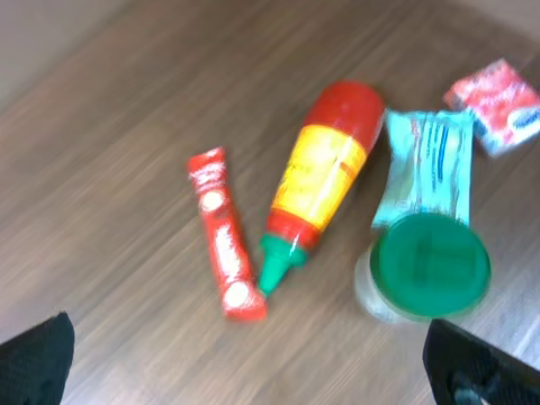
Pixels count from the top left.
### Camera's-eye view: which sideways move, right or left, would carry the gripper clear of the lid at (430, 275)?
left

### If the lid rolls and bumps the red packet at (243, 299), does the red packet at (243, 299) get pushed right or left as the camera sees it?
left

### If the only one of the lid and the red packet at (243, 299) left unmoved is the one nearest the lens, is the lid left unmoved?
yes

